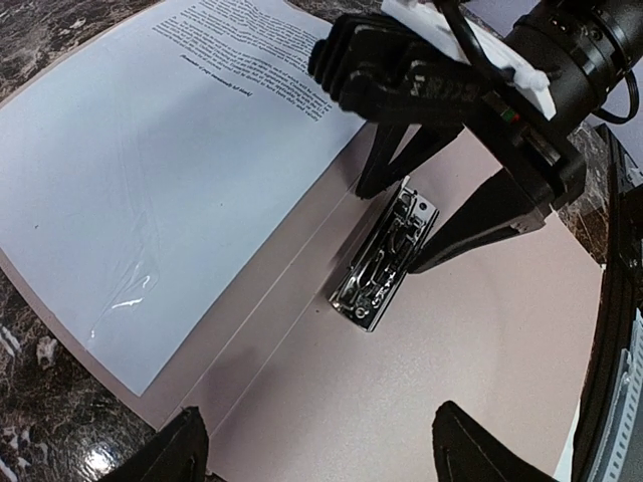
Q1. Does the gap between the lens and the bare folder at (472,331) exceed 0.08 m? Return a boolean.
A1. True

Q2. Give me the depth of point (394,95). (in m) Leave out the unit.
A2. 0.080

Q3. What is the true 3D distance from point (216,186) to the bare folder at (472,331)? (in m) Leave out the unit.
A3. 0.179

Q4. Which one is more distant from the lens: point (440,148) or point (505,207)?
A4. point (440,148)

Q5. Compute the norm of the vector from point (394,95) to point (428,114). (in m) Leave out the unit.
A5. 0.017

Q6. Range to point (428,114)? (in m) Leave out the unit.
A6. 0.092

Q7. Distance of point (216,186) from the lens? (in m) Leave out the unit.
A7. 0.185

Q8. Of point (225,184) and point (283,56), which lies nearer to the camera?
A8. point (225,184)

